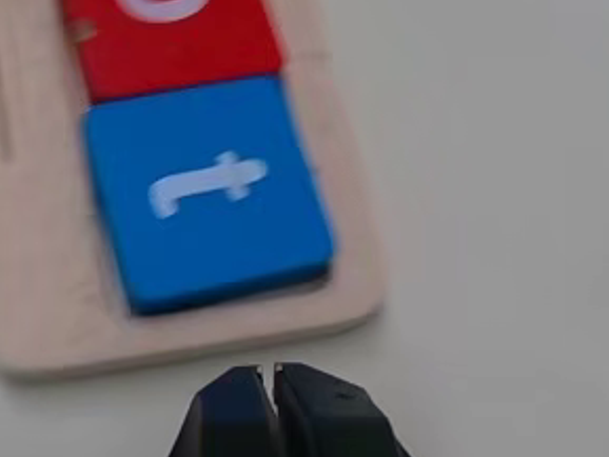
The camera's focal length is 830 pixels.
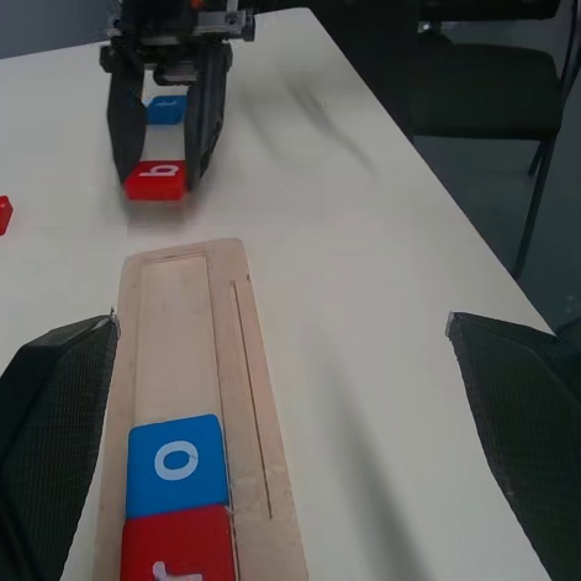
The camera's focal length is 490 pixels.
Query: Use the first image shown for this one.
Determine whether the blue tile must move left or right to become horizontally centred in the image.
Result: right
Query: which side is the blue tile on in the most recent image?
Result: left
